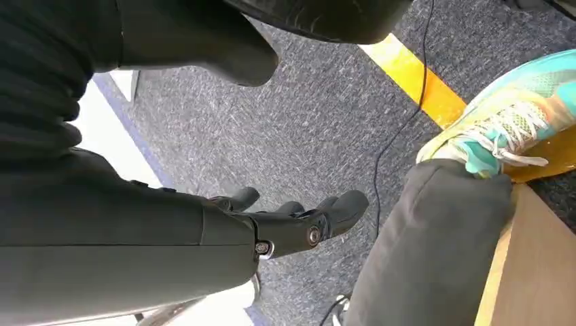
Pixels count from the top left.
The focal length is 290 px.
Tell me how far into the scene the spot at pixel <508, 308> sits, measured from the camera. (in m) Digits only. 0.372
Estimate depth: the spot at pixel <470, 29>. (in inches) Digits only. 25.9
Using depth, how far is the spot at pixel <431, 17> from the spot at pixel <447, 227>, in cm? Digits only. 50.0
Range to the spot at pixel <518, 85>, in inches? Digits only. 23.2
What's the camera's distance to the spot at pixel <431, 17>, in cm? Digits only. 69.3
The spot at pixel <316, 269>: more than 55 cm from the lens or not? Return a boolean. True
